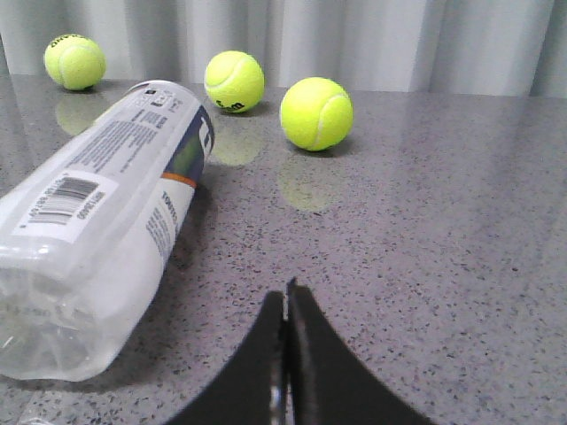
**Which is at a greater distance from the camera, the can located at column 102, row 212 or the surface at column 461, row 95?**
surface at column 461, row 95

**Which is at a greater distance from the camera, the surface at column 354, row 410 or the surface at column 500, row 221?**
surface at column 500, row 221

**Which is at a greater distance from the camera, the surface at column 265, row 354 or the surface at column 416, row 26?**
surface at column 416, row 26

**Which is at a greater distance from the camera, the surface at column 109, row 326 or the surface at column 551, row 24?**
surface at column 551, row 24

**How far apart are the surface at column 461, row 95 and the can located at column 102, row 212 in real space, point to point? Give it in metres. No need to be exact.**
0.58

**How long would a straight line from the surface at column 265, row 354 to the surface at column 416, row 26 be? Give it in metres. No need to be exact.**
0.60

